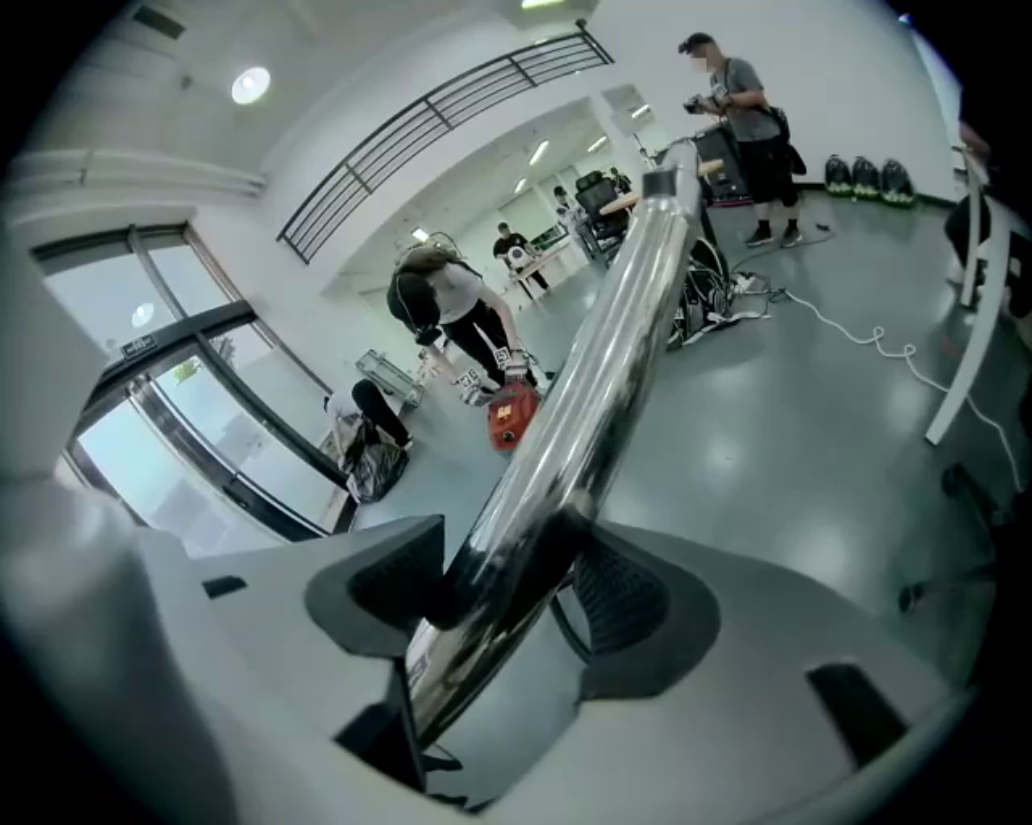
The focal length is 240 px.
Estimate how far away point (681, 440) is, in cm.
86.4
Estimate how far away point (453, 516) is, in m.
1.39
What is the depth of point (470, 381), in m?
1.15
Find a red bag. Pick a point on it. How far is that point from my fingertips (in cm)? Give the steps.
Where the fingertips would meet: at (494, 518), depth: about 10.7 cm
Red bag: at (513, 405), depth: about 96.3 cm
Ahead = object depth - fingertip depth = 96.3 - 10.7 = 85.6 cm
Right of the fingertips: about 2.2 cm
Down from the fingertips: about -4.8 cm
Straight-line distance = sqrt(ahead^2 + right^2 + down^2) = sqrt(85.6^2 + 2.2^2 + (-4.8)^2) = 85.8 cm
